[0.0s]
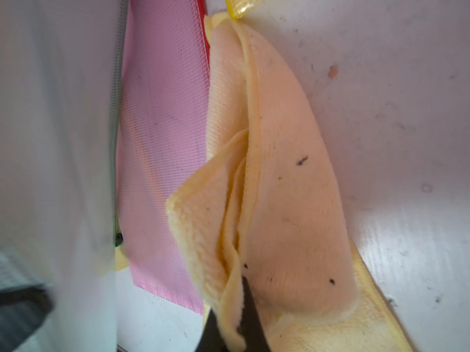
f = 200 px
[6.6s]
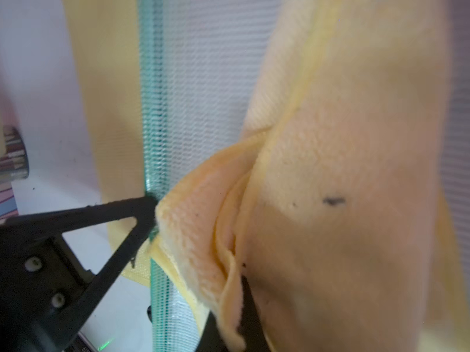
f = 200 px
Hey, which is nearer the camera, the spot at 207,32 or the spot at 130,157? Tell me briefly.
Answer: The spot at 207,32 is closest.
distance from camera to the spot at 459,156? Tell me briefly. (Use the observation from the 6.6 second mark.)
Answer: Roughly 0.063 m from the viewpoint.
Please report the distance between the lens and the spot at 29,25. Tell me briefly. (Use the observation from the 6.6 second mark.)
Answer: Its depth is about 0.218 m.
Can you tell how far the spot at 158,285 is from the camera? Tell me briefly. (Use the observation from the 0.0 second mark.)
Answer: 0.288 m or so.
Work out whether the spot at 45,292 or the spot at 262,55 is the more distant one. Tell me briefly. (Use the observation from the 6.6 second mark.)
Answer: That's the spot at 45,292.
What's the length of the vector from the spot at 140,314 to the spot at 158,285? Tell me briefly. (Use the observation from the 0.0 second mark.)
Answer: Around 0.112 m, point to point.
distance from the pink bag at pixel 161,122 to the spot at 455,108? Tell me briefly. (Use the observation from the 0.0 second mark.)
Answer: roughly 0.220 m
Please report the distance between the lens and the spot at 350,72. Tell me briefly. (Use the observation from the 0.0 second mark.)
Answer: I'd estimate 0.111 m.
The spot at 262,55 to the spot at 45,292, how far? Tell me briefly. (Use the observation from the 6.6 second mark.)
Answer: Around 0.163 m.
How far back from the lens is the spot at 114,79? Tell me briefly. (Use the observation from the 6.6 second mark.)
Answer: It's roughly 0.156 m from the lens.
